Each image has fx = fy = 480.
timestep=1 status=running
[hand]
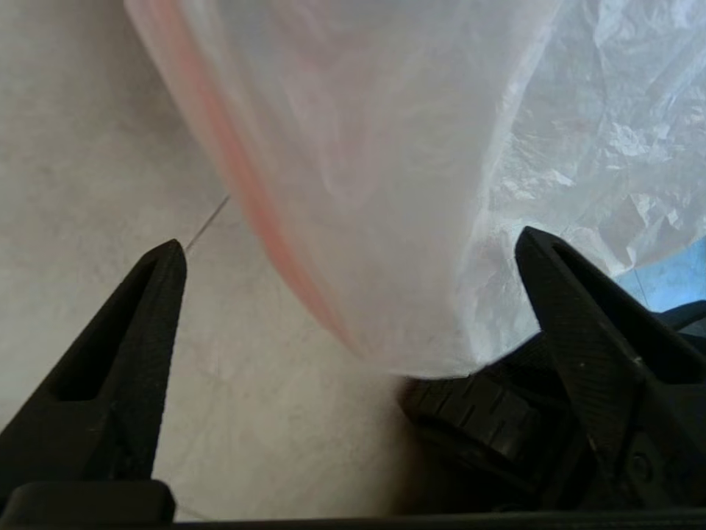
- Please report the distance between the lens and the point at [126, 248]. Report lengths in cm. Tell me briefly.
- Looks like 29.2 cm.
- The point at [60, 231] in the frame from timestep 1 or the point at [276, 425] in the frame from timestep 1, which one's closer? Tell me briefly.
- That's the point at [60, 231] in the frame from timestep 1.
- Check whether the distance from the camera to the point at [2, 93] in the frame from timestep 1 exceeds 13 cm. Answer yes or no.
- yes
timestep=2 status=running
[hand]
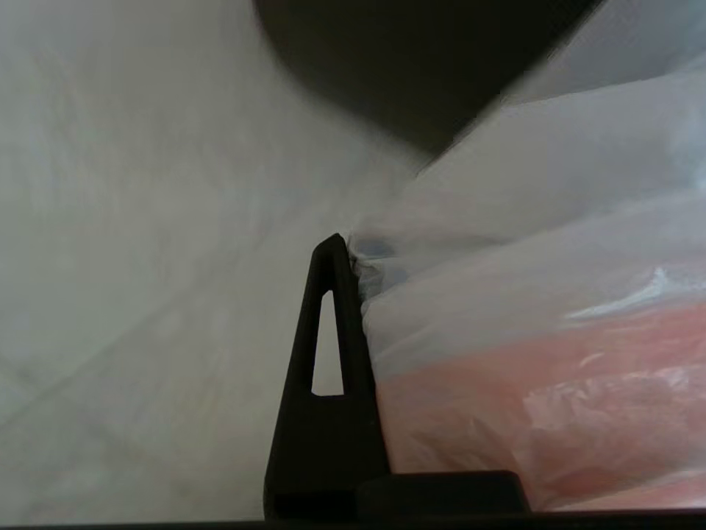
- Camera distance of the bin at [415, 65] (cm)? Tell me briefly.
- I'd estimate 37.6 cm.
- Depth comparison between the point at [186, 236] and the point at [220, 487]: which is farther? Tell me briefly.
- The point at [220, 487] is deeper.
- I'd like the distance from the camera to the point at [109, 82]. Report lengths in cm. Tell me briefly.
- Somewhere near 26.3 cm.
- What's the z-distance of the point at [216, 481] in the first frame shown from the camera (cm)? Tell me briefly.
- The point at [216, 481] in the first frame shown sits about 36.0 cm away.
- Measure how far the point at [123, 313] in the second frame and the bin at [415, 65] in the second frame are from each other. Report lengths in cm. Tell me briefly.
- 28.9 cm
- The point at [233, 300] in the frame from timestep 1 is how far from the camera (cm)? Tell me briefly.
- Depth: 35.0 cm.
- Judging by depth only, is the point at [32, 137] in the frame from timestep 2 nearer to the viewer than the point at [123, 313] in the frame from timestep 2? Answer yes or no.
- yes
